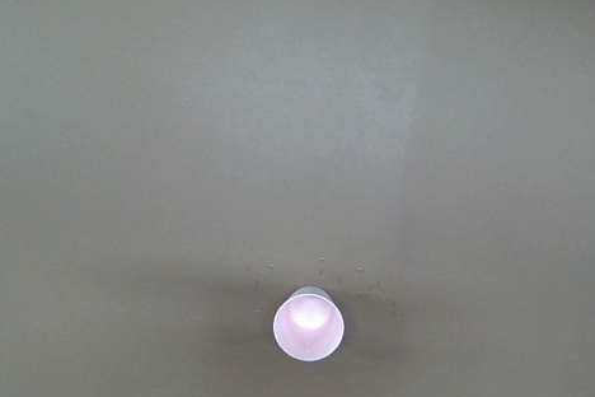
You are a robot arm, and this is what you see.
measured depth of the pink cup - 62.2 centimetres
the pink cup span across - 8.7 centimetres
